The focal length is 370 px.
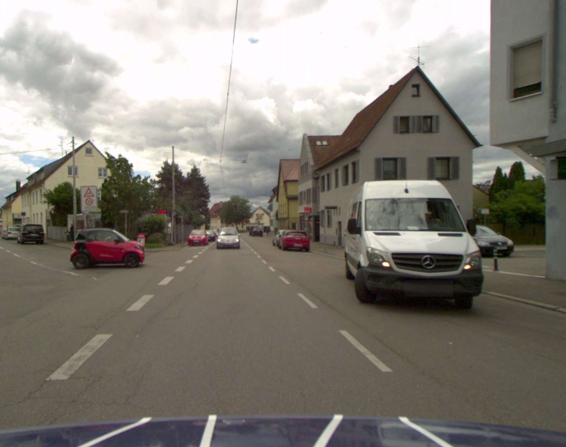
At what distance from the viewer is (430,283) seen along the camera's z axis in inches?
262

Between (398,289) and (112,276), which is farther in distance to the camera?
(112,276)

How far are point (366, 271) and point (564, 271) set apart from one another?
664 centimetres

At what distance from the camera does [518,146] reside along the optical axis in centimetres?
1187

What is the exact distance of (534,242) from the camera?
82.8 ft

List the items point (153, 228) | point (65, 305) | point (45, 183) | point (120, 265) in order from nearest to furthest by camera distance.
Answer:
point (65, 305)
point (120, 265)
point (153, 228)
point (45, 183)

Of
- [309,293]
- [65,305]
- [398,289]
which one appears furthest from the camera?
[309,293]

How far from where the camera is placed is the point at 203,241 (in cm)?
3133

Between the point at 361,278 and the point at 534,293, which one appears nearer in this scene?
the point at 361,278

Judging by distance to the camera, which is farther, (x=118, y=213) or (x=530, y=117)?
(x=118, y=213)

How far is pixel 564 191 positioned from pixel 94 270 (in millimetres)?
14430

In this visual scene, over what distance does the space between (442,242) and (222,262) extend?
10307 millimetres

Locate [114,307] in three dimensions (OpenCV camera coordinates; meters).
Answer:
(-3.58, 1.77, 7.27)

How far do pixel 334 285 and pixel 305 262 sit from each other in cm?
691

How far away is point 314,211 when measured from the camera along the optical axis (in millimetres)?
39796

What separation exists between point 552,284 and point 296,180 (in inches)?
1775

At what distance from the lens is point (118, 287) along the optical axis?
976cm

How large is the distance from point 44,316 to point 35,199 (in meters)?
49.9

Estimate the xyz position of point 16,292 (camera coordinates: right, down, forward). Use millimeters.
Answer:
(-7130, 1858, 8759)

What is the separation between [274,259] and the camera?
19.3 meters

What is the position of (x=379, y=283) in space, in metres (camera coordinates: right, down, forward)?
(1.58, 1.06, 6.92)

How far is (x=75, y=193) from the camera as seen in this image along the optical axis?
1148 inches

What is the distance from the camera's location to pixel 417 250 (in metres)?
7.04
